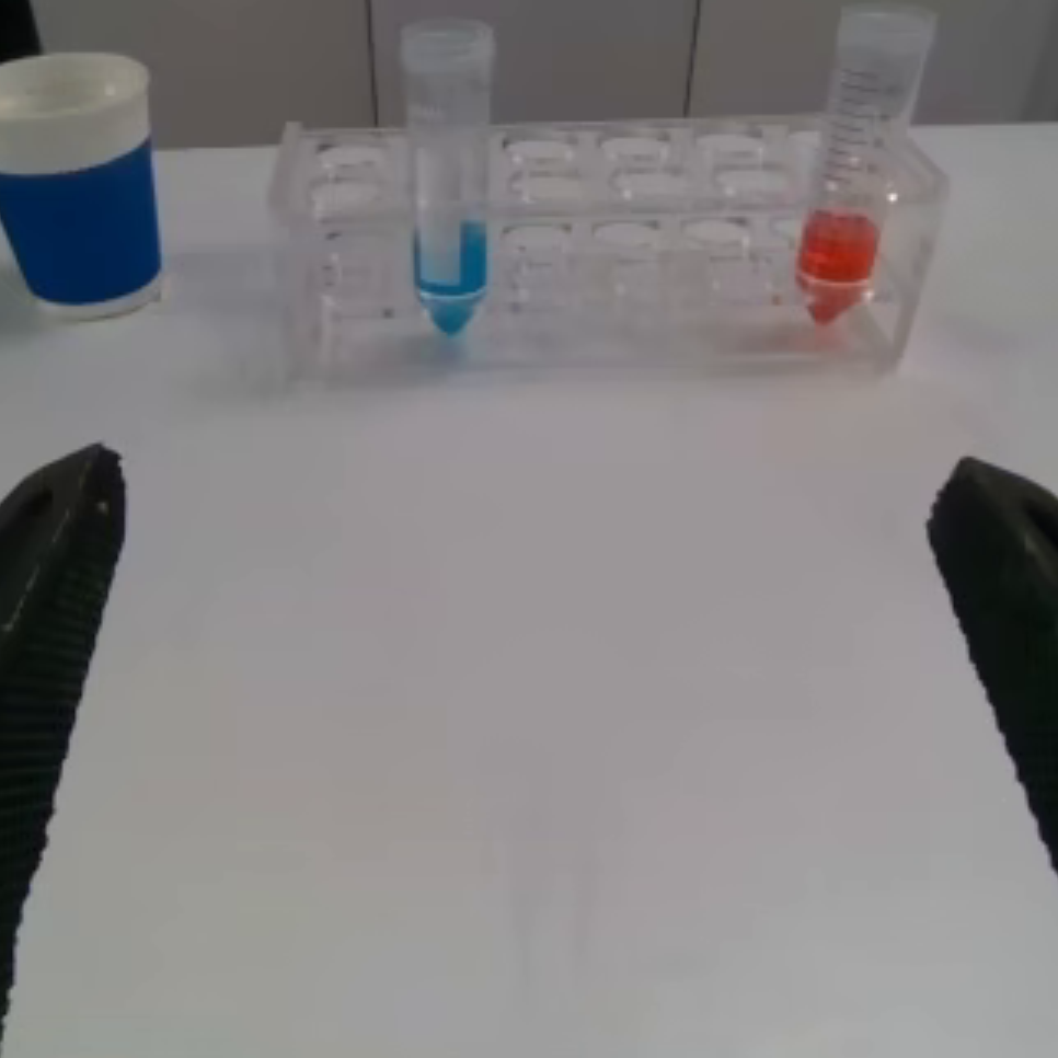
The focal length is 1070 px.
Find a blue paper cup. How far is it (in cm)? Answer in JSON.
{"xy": [70, 198], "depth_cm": 41.9}
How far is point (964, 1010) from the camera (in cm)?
22.4
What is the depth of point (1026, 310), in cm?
43.9
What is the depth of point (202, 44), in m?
1.21
